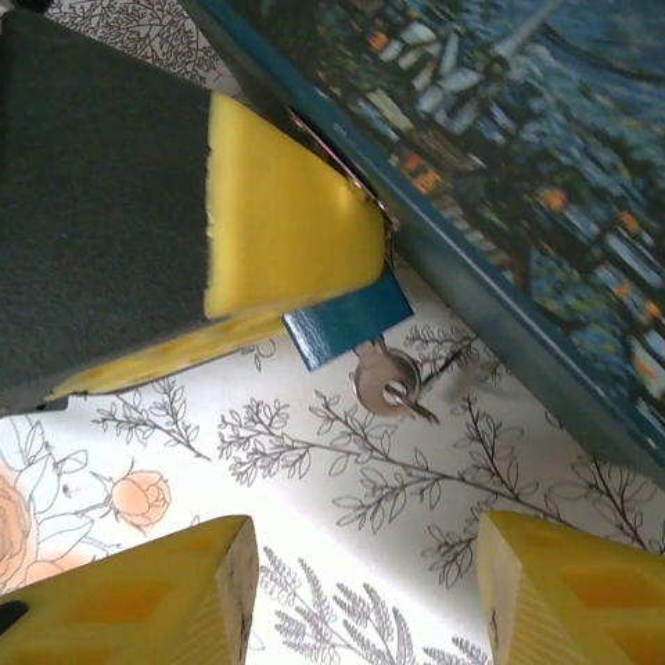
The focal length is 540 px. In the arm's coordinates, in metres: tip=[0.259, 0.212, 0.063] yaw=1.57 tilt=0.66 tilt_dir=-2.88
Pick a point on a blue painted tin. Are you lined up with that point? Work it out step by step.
Blue painted tin: pixel (633, 208)
Where the gripper would land if lowered vertically: (404, 503)
Error right in the image: about 0.042 m
Error up in the image: about 0.046 m
Image right, in the arm's axes = (cos(yaw), sin(yaw)) = (cos(1.57), sin(1.57)) = (0.001, 1.000)
Image up, in the arm's axes = (-sin(yaw), cos(yaw)) = (-1.000, 0.001)
Move = error right * image right + error up * image up = 0.042 * (0.001, 1.000) + 0.046 * (-1.000, 0.001) = (-0.046, 0.042) m
New position = tip + move = (0.259, 0.212) + (-0.046, 0.042) = (0.213, 0.254) m
Distance to move = sqrt((-0.046)^2 + 0.042^2) = 0.062 m
Lined up (within 0.02 m)? 0.062 >= 0.02, so no
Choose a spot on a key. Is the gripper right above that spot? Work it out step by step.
Key: pixel (385, 380)
Where the gripper would land if lowered vertically: (404, 503)
Error right in the image: about -0.004 m
Error up in the image: about 0.032 m
Image right, in the arm's axes = (cos(yaw), sin(yaw)) = (cos(1.57), sin(1.57)) = (0.001, 1.000)
Image up, in the arm's axes = (-sin(yaw), cos(yaw)) = (-1.000, 0.001)
Move = error right * image right + error up * image up = -0.004 * (0.001, 1.000) + 0.032 * (-1.000, 0.001) = (-0.032, -0.004) m
New position = tip + move = (0.259, 0.212) + (-0.032, -0.004) = (0.227, 0.208) m
Distance to move = sqrt((-0.032)^2 + (-0.004)^2) = 0.032 m
Lined up (within 0.02 m)? 0.032 >= 0.02, so no
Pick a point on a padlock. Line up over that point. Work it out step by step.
Padlock: pixel (335, 330)
Where the gripper would land if lowered vertically: (404, 503)
Error right in the image: about -0.006 m
Error up in the image: about 0.037 m
Image right, in the arm's axes = (cos(yaw), sin(yaw)) = (cos(1.57), sin(1.57)) = (0.001, 1.000)
Image up, in the arm's axes = (-sin(yaw), cos(yaw)) = (-1.000, 0.001)
Move = error right * image right + error up * image up = -0.006 * (0.001, 1.000) + 0.037 * (-1.000, 0.001) = (-0.037, -0.006) m
New position = tip + move = (0.259, 0.212) + (-0.037, -0.006) = (0.222, 0.206) m
Distance to move = sqrt((-0.037)^2 + (-0.006)^2) = 0.037 m
Already lined up (within 0.02 m)? 0.037 >= 0.02, so no
